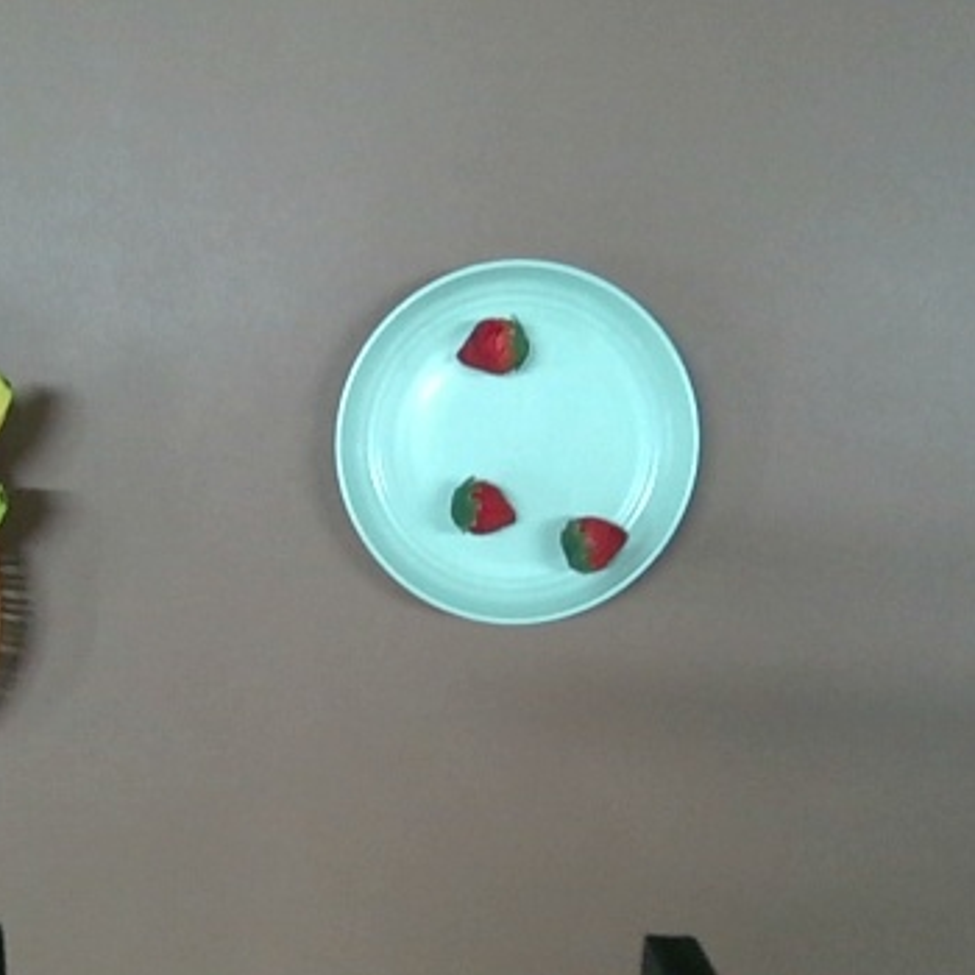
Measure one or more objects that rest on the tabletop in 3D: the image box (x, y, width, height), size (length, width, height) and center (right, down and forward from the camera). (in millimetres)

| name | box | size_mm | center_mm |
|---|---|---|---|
| turquoise plate | [337, 259, 362, 365] | [196, 194, 19] | [15, -24, 616] |

